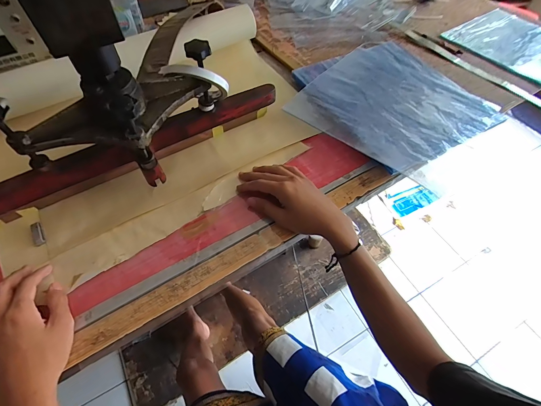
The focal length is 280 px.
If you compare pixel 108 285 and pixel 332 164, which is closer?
pixel 108 285

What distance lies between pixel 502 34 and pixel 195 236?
921mm

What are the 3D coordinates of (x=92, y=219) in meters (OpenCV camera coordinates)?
(-0.261, 0.024, 0.416)

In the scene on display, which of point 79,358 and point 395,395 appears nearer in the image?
point 79,358

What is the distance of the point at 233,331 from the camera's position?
1122 millimetres

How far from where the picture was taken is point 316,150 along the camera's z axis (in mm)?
487

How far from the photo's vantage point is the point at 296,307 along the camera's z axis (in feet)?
3.896

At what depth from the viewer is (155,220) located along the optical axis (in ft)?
1.359

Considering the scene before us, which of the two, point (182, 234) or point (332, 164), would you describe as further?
point (332, 164)

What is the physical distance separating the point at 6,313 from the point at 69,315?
0.183 feet

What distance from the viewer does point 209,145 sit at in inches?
19.55

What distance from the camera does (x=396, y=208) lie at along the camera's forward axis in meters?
1.476

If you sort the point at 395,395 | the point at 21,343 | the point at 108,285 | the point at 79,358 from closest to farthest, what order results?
the point at 21,343, the point at 79,358, the point at 108,285, the point at 395,395

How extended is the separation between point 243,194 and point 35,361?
302 millimetres

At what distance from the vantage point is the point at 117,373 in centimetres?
103.1

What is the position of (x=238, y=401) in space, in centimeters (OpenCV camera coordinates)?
(-6.5, 39.8, 57.0)

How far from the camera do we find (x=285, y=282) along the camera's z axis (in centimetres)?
124.8

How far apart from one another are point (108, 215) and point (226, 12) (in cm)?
46.3

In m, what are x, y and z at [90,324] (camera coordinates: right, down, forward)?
(-0.216, 0.146, 0.342)

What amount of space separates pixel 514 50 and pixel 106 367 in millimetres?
1563

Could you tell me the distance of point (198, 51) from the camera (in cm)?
36.7

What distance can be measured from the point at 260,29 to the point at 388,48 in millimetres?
307

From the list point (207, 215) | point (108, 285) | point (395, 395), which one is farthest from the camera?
point (395, 395)
